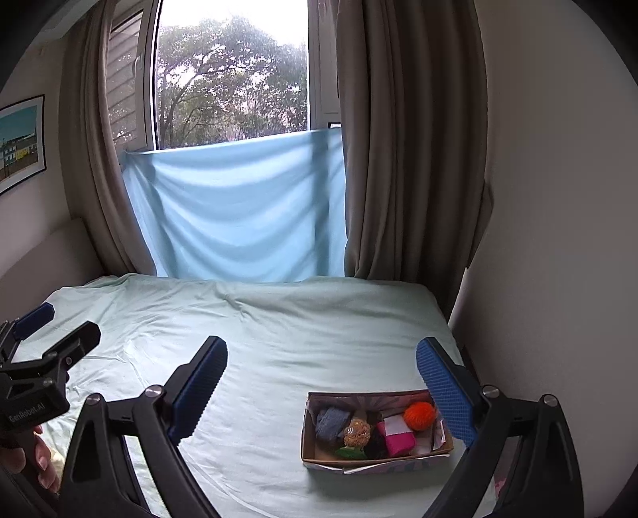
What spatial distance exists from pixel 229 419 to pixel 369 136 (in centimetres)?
95.3

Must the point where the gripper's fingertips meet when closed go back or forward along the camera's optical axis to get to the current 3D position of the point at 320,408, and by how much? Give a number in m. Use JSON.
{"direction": "forward", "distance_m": 0.385}

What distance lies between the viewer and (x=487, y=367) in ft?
2.27

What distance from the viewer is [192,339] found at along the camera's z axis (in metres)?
0.78

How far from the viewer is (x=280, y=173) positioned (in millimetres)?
1017

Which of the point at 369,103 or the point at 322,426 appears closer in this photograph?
the point at 322,426

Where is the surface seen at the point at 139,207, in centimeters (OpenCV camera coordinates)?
(-104.9, -38.5, 110.3)

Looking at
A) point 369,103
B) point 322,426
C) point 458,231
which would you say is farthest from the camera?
point 458,231

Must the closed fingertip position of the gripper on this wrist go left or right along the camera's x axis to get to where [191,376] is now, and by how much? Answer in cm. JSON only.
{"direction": "left", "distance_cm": 5.3}

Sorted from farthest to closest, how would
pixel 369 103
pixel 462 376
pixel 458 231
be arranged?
pixel 458 231 > pixel 369 103 > pixel 462 376

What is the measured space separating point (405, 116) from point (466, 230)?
0.49m

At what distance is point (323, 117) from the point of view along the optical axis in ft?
2.91

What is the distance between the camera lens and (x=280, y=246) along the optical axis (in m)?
1.21

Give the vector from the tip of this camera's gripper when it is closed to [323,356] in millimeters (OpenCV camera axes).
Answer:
(10, 219, 589)

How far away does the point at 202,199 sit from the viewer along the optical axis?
3.591 ft

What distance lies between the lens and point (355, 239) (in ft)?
3.03

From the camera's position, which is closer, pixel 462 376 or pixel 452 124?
pixel 462 376

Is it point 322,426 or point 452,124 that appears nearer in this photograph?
point 322,426

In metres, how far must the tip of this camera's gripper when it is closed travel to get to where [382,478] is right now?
0.52

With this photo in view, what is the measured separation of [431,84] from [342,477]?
1.18 metres

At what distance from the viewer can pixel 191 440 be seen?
1.527 feet

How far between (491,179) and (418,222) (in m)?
0.35

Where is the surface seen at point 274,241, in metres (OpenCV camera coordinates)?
(-0.223, -0.156, 1.197)

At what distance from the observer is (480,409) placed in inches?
2.52

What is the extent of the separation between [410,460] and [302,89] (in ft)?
4.26

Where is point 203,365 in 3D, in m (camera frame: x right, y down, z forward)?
(-0.049, 0.040, 0.091)

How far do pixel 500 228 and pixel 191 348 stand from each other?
1.15 metres
